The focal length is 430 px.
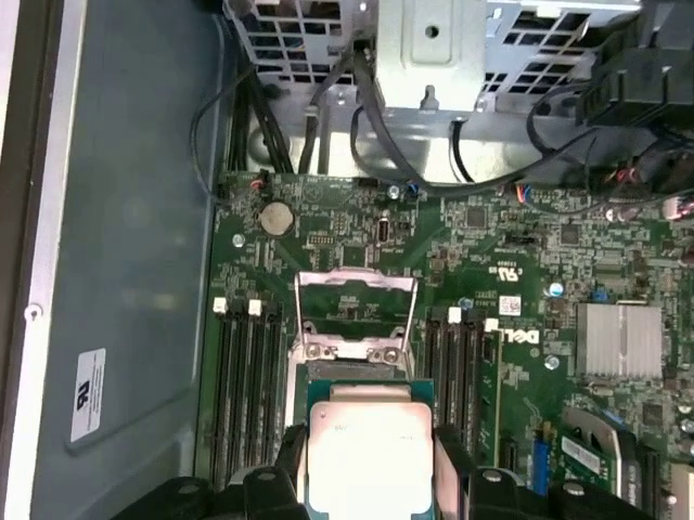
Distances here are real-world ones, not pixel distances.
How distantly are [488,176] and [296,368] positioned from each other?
0.571ft

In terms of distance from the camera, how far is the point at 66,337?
0.14m

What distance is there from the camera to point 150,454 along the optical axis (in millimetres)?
205

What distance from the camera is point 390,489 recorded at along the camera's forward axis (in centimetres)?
14.6

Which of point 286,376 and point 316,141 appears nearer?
point 286,376

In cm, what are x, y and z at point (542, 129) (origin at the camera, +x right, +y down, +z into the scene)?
(13.2, -9.0, 28.4)

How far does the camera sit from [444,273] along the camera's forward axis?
264 mm

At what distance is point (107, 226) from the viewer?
15.6 centimetres

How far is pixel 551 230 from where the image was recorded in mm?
265

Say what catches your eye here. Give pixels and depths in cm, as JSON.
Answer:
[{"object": "cpu", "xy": [369, 451], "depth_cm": 14.6}]

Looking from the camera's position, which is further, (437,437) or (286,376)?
(286,376)

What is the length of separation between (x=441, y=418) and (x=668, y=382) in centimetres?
13.9

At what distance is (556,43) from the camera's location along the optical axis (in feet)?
0.73

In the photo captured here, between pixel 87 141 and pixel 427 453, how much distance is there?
0.15m

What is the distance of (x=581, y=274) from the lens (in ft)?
0.86

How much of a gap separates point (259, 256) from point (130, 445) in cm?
12.4

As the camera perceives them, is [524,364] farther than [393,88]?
Yes

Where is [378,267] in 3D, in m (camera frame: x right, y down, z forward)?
(0.021, 0.002, 0.265)
